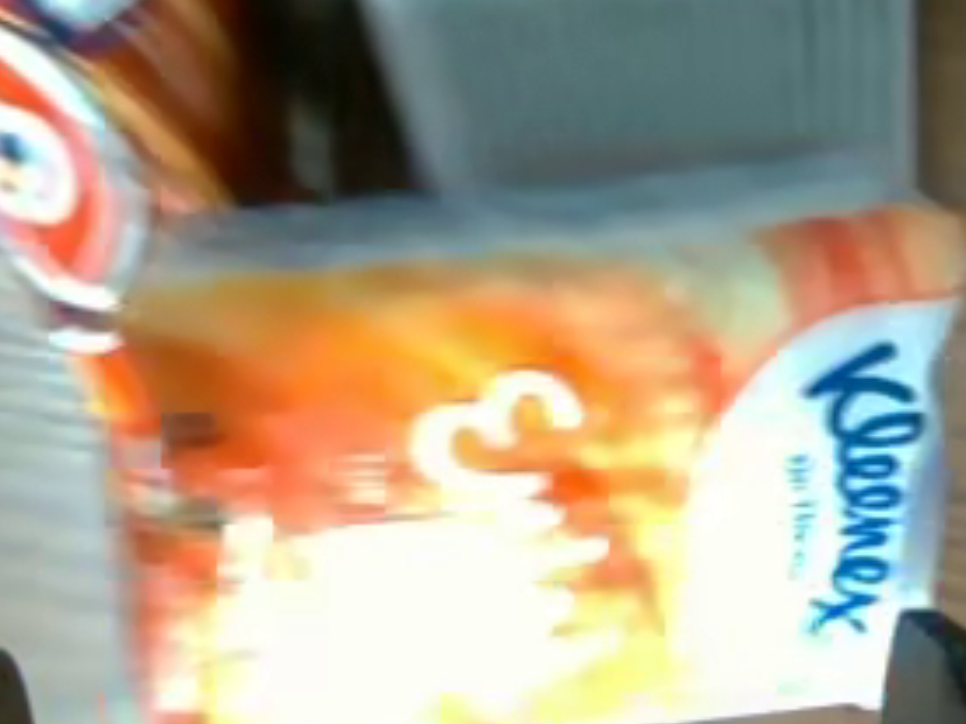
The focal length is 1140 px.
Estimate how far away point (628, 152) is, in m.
0.11
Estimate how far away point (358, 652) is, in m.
0.11
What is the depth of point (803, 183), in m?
0.09
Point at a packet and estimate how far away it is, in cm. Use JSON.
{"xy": [530, 477], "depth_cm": 9.7}
